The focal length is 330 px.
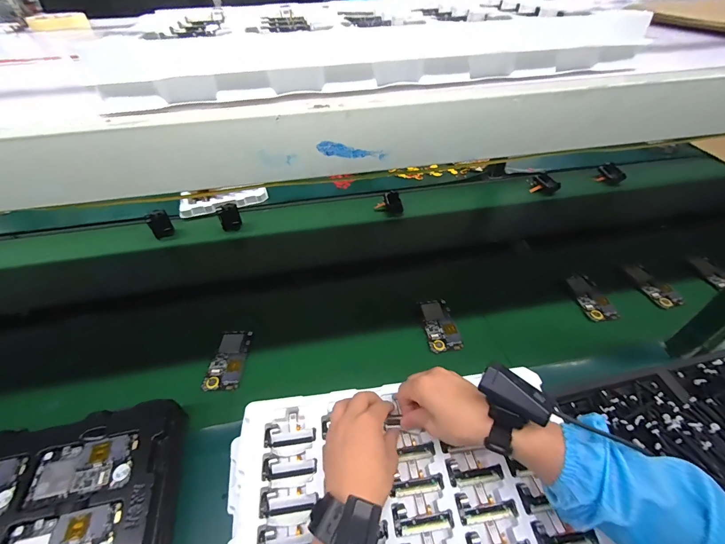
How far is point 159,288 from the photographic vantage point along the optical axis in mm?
741

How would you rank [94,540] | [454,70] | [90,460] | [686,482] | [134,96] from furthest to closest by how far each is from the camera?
1. [90,460]
2. [94,540]
3. [686,482]
4. [454,70]
5. [134,96]

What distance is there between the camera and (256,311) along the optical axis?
2.261 ft

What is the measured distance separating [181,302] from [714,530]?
0.823 meters

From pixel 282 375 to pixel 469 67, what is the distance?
0.534 meters

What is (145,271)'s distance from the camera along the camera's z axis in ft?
2.513

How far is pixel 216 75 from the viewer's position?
232 millimetres

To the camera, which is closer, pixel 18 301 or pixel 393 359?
pixel 393 359

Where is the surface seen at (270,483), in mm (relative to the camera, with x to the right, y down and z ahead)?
(-114, 263, 409)

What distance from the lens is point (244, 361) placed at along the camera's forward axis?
606 millimetres

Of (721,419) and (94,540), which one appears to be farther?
(721,419)

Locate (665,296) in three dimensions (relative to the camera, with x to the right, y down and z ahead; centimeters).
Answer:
(63.7, 5.1, 69.1)

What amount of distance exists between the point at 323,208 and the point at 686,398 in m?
0.876

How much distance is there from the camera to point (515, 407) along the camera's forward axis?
12.96 inches

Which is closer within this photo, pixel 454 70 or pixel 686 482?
pixel 454 70

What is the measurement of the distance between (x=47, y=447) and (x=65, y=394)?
15.1 cm

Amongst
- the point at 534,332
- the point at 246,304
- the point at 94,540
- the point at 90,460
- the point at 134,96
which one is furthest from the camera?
the point at 246,304

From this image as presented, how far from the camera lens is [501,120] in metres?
0.260

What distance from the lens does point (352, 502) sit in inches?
11.55

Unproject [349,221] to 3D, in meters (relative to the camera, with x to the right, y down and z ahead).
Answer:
(-0.040, -0.154, 1.006)

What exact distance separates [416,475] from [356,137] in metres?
0.406

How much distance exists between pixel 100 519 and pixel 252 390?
0.772ft

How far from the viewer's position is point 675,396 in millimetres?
503
